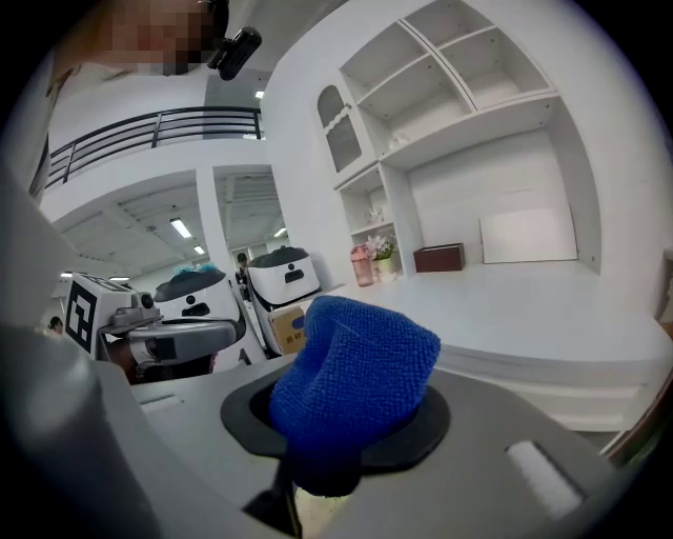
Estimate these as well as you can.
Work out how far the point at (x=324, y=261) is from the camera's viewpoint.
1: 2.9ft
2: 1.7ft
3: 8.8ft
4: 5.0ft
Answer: 4
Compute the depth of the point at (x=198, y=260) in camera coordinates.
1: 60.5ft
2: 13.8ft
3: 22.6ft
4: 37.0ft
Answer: 2
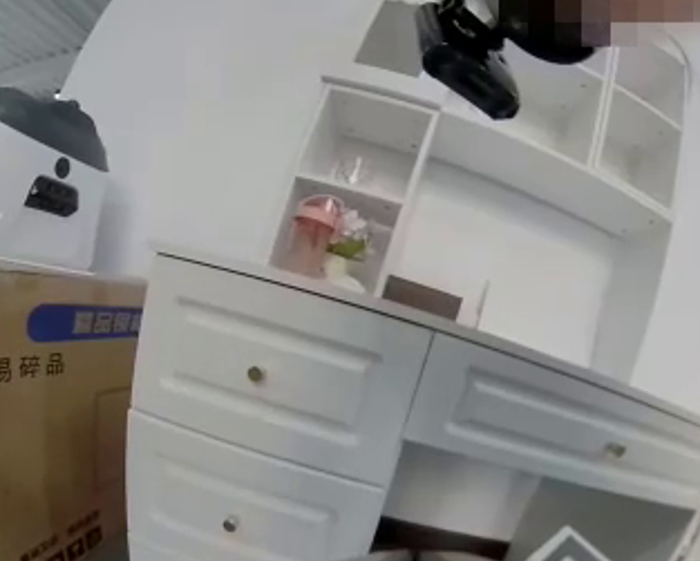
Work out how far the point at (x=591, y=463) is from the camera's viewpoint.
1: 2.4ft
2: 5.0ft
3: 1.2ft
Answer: 3
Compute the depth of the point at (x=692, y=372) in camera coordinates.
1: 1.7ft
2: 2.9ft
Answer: 2
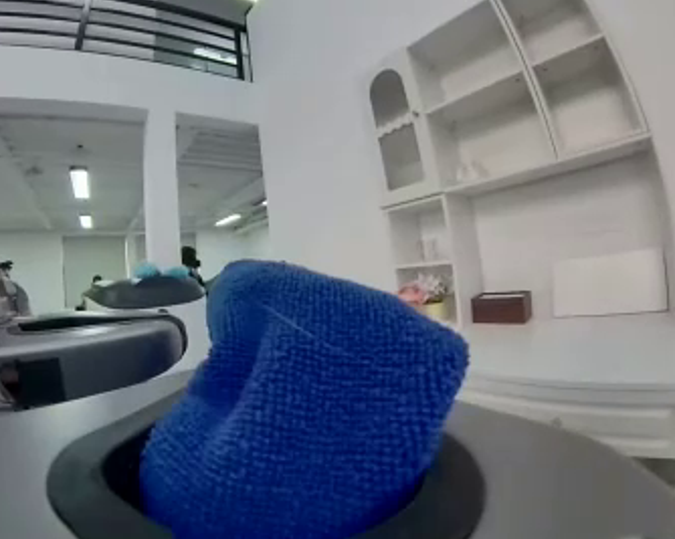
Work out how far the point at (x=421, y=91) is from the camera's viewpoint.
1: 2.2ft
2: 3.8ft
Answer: 2
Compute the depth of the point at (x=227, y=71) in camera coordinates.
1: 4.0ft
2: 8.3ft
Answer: 2
